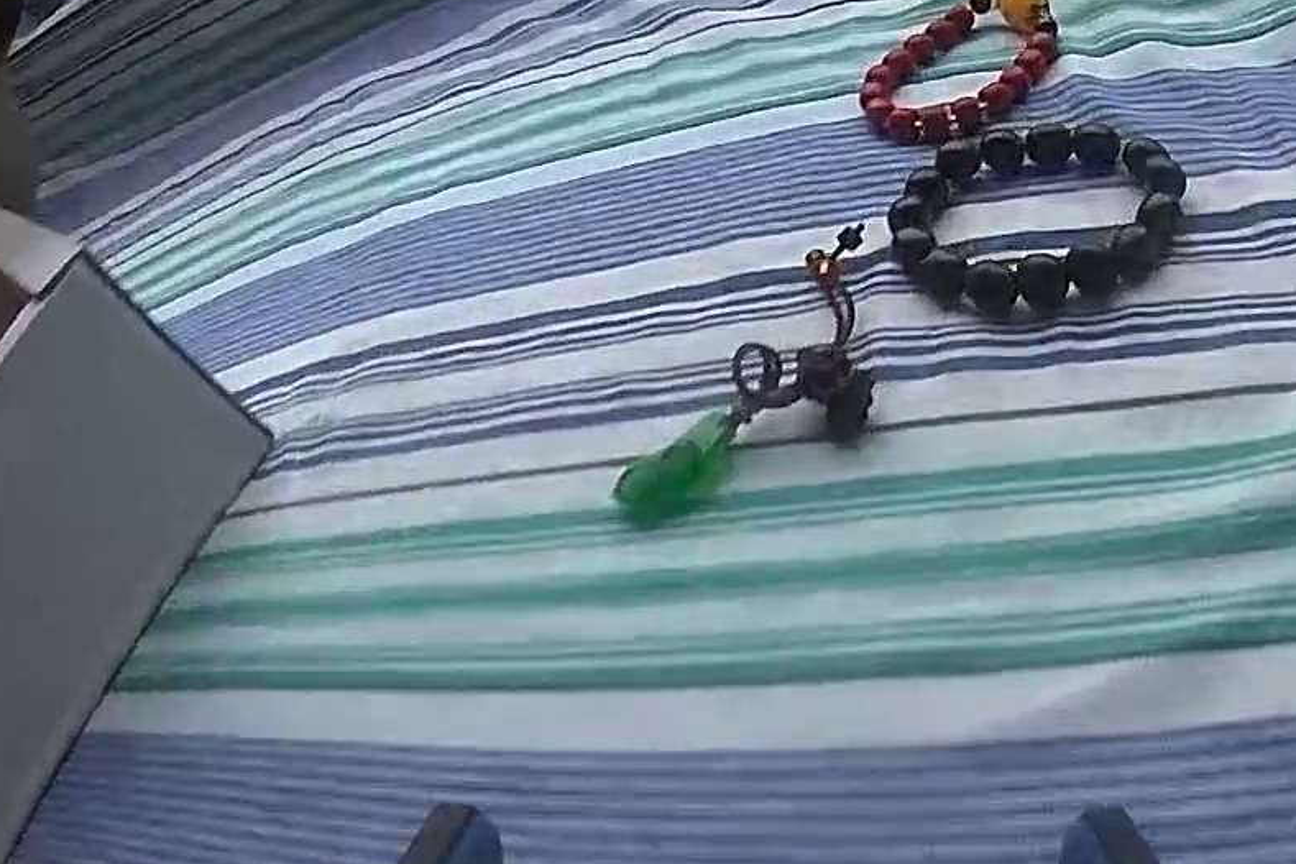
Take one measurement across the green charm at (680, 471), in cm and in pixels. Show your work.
True span ≈ 3.2 cm
Edges: (623, 509), (734, 436)
Span in pixels = √((734 − 623)² + (509 − 436)²) = 133 px
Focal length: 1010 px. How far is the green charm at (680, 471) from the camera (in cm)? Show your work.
Distance from the camera = focal length × true span ÷ span in pixels = 1010 × 3.2 ÷ 133 = 24.3 cm
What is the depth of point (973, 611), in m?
0.204
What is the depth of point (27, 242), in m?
0.266
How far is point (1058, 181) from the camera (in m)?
0.257
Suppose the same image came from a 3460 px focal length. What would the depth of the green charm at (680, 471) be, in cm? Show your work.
Distance from the camera = focal length × true span ÷ span in pixels = 3460 × 3.2 ÷ 133 = 83.2 cm
